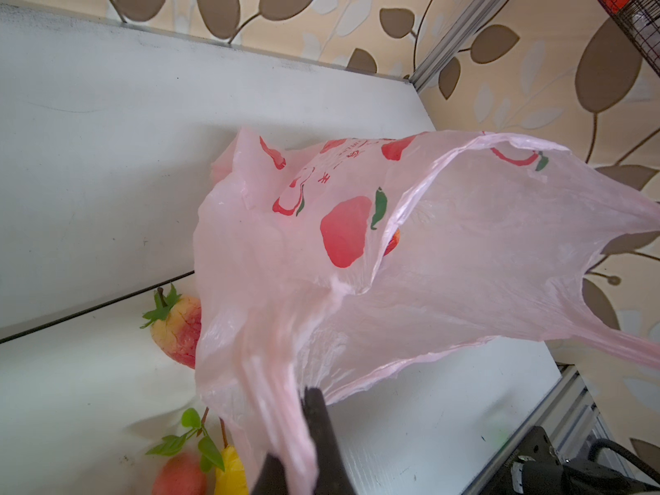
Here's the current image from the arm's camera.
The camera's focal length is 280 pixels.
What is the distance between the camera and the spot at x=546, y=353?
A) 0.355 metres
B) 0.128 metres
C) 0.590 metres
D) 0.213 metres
C) 0.590 metres
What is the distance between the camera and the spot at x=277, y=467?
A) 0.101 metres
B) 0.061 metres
B) 0.061 metres
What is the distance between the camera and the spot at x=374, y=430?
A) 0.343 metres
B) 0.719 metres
A) 0.343 metres
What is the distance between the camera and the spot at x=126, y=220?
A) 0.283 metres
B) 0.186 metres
A) 0.283 metres
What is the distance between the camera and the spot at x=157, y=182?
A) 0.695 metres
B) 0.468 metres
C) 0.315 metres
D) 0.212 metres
C) 0.315 metres
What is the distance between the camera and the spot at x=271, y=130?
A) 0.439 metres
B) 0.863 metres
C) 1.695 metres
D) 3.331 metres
A) 0.439 metres
